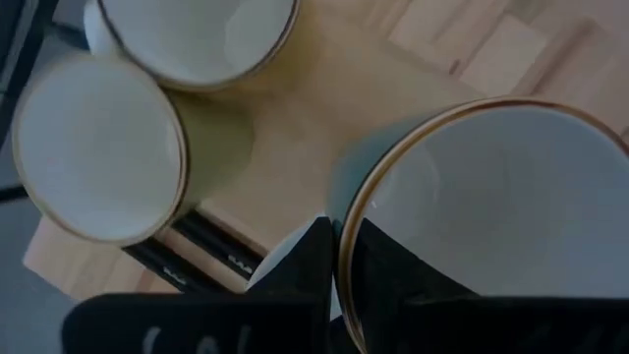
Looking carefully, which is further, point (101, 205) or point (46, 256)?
point (46, 256)

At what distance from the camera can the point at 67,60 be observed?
0.489 ft

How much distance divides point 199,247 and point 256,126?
15.4 centimetres

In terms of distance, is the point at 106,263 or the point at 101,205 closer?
the point at 101,205

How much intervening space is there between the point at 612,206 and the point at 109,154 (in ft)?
0.669

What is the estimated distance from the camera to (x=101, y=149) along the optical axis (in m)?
0.152

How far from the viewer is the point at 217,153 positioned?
7.62 inches

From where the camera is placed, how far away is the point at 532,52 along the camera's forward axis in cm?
26.3

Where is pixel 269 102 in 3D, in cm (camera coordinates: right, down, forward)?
(-3.8, -6.2, 25.5)

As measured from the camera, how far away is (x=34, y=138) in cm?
15.8

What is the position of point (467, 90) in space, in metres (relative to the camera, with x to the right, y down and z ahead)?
(0.112, -0.067, 0.235)

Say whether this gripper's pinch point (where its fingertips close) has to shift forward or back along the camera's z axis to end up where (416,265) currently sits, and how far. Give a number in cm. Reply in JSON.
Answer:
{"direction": "back", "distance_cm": 3.8}

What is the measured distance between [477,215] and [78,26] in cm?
37.3

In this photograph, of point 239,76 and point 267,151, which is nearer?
point 239,76

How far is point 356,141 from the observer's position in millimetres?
250

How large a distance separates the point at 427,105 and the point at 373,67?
0.049m

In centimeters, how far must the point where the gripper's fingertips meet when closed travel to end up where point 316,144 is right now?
15.4

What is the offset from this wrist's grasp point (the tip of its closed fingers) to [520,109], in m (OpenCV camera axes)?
(0.050, -0.040, -0.017)

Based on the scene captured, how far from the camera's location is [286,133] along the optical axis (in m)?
0.257

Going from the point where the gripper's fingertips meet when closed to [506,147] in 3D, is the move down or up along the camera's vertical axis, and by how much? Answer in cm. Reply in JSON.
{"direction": "up", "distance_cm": 3.2}

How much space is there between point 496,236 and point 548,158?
0.138 ft

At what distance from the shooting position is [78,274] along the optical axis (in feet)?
1.200

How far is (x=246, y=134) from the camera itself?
0.829ft

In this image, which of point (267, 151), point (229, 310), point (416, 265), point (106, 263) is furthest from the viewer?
point (106, 263)

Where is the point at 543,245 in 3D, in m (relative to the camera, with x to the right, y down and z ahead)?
(0.088, 0.025, 0.122)

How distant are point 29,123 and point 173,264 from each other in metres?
0.212

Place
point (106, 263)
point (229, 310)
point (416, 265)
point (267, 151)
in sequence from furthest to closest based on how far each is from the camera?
point (106, 263), point (267, 151), point (416, 265), point (229, 310)
